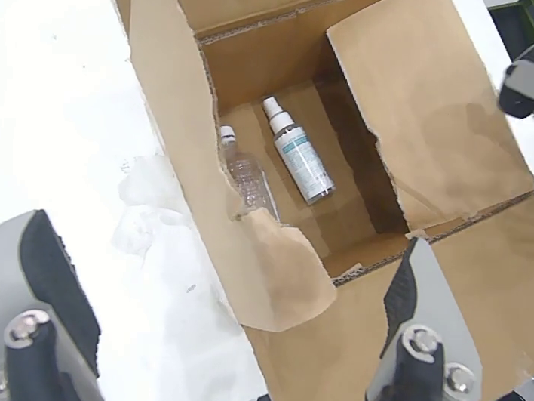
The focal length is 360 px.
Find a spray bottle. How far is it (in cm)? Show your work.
Location: (298, 155)
Edge pixels: (267, 98), (322, 197)
Apparent span = √((322 - 267)² + (197 - 98)²) = 113 px
Real span ≈ 14.3 cm
Depth = focal length × real span / apparent span = 360 × 14.3 / 113 = 45.6 cm
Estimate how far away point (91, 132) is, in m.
0.438
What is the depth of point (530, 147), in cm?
51.7
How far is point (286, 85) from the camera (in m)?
0.467
